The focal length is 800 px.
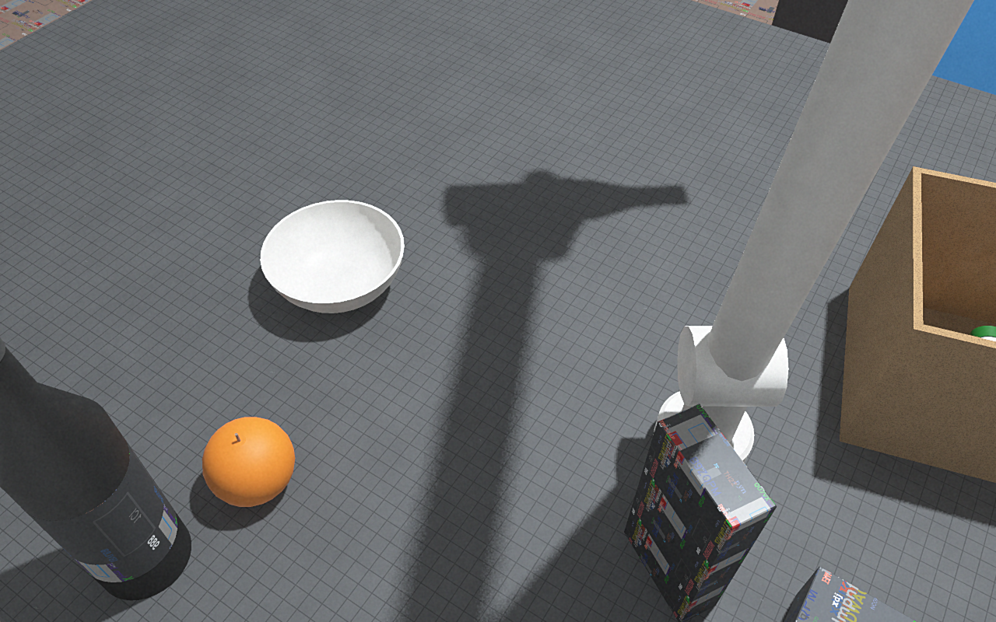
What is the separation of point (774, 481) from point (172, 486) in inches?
21.22

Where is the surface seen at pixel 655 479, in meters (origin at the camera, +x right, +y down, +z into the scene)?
(0.115, 0.123, 0.585)

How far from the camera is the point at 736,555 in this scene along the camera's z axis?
556mm

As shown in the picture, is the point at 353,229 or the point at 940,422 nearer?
the point at 940,422

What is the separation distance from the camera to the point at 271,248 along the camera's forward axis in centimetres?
84.2

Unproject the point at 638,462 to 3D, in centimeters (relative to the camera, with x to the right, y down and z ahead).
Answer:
(12.8, 13.8, 73.1)

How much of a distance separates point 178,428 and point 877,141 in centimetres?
63.2

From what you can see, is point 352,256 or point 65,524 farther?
point 352,256

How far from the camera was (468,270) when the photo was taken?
880 mm

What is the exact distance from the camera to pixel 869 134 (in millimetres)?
404

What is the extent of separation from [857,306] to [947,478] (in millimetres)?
182

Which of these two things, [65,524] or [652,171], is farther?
[652,171]

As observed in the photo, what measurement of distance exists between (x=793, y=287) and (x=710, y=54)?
29.00 inches

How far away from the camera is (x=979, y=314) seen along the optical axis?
2.723 ft

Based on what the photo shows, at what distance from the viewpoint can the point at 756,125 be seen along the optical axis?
1045 mm

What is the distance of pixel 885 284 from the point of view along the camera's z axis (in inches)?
28.64

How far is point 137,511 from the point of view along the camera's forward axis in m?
0.58
